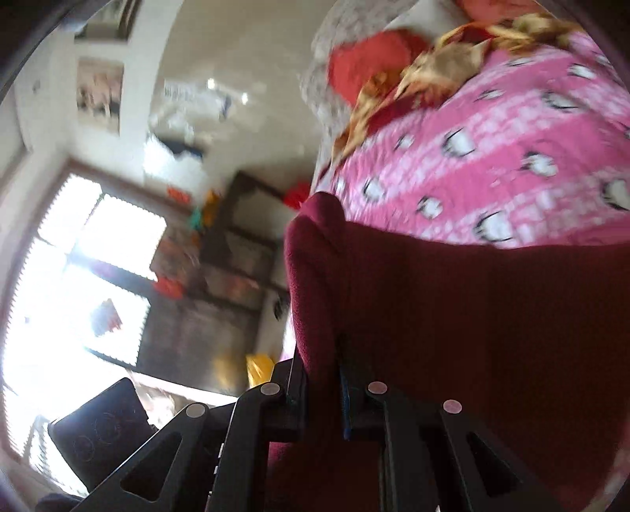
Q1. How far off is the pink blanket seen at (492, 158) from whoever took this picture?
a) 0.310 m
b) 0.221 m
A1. b

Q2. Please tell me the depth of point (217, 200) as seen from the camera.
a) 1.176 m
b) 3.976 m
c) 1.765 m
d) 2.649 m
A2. c

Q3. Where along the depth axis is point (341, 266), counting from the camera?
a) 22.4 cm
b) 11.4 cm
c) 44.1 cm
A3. b

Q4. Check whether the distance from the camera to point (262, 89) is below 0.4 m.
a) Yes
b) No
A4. b

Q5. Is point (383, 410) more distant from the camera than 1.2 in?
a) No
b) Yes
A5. b

